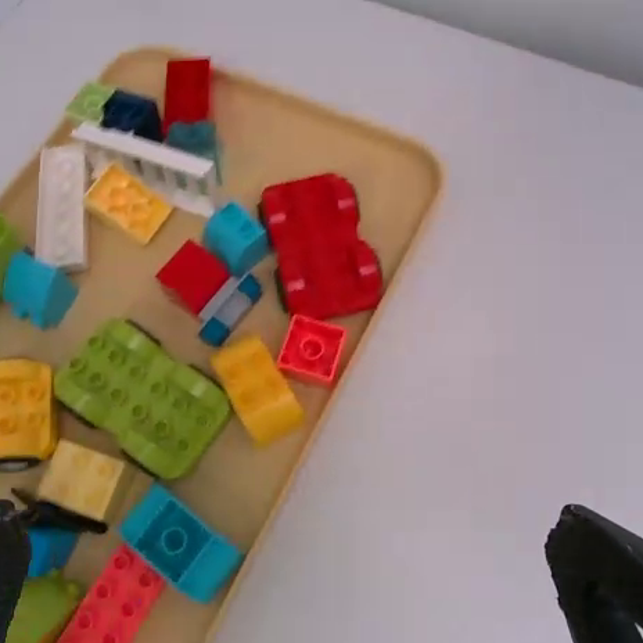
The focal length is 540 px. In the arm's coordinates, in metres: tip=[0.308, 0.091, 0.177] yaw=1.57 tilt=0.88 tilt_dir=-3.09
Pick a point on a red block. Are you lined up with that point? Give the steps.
Red block: at (107, 620)
Going straight down, the gripper lands at: (310, 563)
Gap right in the image: about -0.104 m
Gap up in the image: about -0.027 m
Image right, in the arm's axes = (cos(yaw), sin(yaw)) = (cos(1.57), sin(1.57)) = (0.001, 1.000)
Image up, in the arm's axes = (-sin(yaw), cos(yaw)) = (-1.000, 0.001)
Move = gap right * image right + gap up * image up = -0.104 * (0.001, 1.000) + (-0.027) * (-1.000, 0.001) = (0.027, -0.104) m
New position = tip + move = (0.308, 0.091) + (0.027, -0.104) = (0.335, -0.013) m
Length of the move = sqrt(0.027^2 + (-0.104)^2) = 0.107 m
Lined up (within 0.02 m)? 0.107 >= 0.02, so no
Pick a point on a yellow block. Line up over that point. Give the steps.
Yellow block: at (263, 401)
Going straight down, the gripper lands at: (310, 563)
Gap right in the image: about -0.023 m
Gap up in the image: about 0.082 m
Image right, in the arm's axes = (cos(yaw), sin(yaw)) = (cos(1.57), sin(1.57)) = (0.001, 1.000)
Image up, in the arm's axes = (-sin(yaw), cos(yaw)) = (-1.000, 0.001)
Move = gap right * image right + gap up * image up = -0.023 * (0.001, 1.000) + 0.082 * (-1.000, 0.001) = (-0.082, -0.023) m
New position = tip + move = (0.308, 0.091) + (-0.082, -0.023) = (0.226, 0.068) m
Length of the move = sqrt((-0.082)^2 + (-0.023)^2) = 0.085 m
Already lined up (within 0.02 m)? 0.085 >= 0.02, so no
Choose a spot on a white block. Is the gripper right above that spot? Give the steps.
White block: at (60, 243)
Going straight down, the gripper lands at: (310, 563)
Gap right in the image: about -0.157 m
Gap up in the image: about 0.192 m
Image right, in the arm's axes = (cos(yaw), sin(yaw)) = (cos(1.57), sin(1.57)) = (0.001, 1.000)
Image up, in the arm's axes = (-sin(yaw), cos(yaw)) = (-1.000, 0.001)
Move = gap right * image right + gap up * image up = -0.157 * (0.001, 1.000) + 0.192 * (-1.000, 0.001) = (-0.192, -0.157) m
New position = tip + move = (0.308, 0.091) + (-0.192, -0.157) = (0.116, -0.066) m
Length of the move = sqrt((-0.192)^2 + (-0.157)^2) = 0.248 m
Lined up (within 0.02 m)? 0.248 >= 0.02, so no
